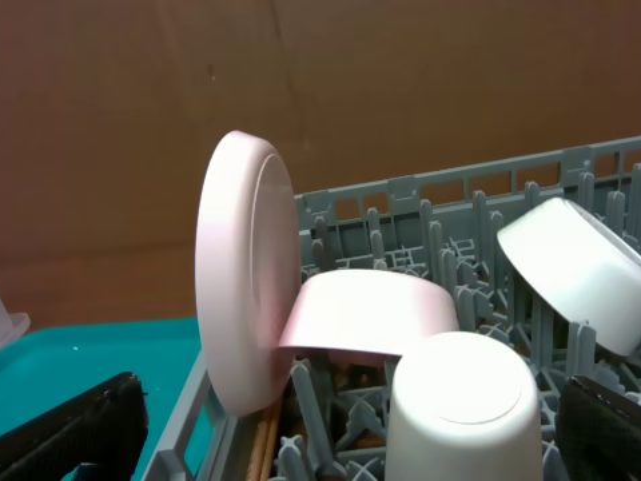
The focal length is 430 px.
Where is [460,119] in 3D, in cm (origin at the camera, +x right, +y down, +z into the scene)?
(17.8, -15.4, 53.9)

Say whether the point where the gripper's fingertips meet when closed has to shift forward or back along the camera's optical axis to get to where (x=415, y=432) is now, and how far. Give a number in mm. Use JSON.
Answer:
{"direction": "forward", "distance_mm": 62}

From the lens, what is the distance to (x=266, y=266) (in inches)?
9.67

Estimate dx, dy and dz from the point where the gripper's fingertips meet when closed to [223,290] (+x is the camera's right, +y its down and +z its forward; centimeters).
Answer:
(-5.3, -1.0, 11.8)

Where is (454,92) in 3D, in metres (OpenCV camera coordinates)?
(0.167, -0.183, 0.526)

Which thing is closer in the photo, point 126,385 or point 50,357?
point 126,385

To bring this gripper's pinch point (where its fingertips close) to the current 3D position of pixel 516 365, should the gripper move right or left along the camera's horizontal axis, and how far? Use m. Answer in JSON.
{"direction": "right", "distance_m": 0.072}

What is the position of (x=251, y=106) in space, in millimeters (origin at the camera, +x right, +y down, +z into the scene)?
(-90, -177, 578)

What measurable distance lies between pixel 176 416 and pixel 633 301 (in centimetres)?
25.3

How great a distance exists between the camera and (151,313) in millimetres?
520

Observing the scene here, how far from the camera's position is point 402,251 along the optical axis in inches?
18.96

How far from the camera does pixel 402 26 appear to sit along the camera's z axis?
19.89 inches

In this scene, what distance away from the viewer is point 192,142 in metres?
0.615

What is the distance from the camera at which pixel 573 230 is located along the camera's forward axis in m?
0.265

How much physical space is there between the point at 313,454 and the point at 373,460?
3.9 centimetres

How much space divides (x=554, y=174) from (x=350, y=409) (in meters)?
0.339

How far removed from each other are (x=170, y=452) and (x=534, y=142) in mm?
527

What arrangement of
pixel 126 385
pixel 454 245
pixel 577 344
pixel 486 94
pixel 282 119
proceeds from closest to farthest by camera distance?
pixel 126 385
pixel 577 344
pixel 454 245
pixel 486 94
pixel 282 119

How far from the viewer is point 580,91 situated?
0.501 meters

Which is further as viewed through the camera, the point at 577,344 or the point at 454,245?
the point at 454,245

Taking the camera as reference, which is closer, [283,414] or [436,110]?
[283,414]

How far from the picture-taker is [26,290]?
0.664 meters

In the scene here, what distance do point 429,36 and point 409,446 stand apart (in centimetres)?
48.0

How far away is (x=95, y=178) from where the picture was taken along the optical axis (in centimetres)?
66.9

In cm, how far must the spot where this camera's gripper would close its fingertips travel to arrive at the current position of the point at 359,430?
21.6

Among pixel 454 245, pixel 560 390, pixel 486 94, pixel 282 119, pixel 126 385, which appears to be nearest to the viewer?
pixel 126 385

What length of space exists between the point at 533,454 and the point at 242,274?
0.145 m
